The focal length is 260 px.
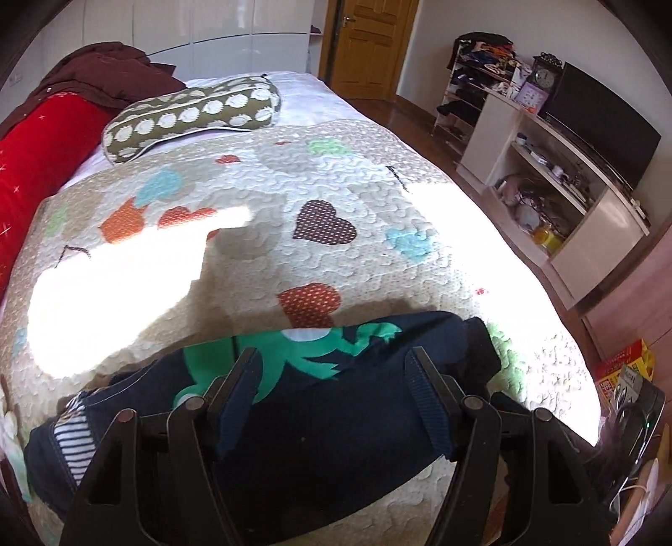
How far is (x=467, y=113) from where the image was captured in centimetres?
149.3

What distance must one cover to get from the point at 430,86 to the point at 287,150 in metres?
2.62

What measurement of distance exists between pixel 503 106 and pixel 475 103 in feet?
1.68

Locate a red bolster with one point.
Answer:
(38,156)

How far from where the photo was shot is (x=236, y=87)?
39.0 cm

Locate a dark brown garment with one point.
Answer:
(105, 67)

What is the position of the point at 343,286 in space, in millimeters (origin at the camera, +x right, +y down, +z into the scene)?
(10, 4, 260)

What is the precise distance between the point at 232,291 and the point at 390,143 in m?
0.43

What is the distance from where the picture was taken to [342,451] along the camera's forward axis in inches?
6.36

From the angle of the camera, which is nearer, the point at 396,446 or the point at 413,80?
the point at 396,446

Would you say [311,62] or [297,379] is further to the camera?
[311,62]

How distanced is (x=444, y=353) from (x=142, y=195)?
448mm

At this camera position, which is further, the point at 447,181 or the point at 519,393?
the point at 447,181

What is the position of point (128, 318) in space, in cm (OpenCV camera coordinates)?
(-21.4, 3.7, 20.3)

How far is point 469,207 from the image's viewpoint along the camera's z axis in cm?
36.2

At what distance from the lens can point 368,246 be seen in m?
0.29

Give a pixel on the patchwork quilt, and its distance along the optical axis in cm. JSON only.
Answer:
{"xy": [252, 261], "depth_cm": 26.4}

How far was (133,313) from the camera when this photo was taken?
8.18 inches

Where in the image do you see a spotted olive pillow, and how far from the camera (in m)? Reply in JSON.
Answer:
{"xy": [189, 114], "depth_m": 0.373}

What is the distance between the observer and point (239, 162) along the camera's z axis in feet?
1.20

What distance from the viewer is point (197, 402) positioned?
71mm
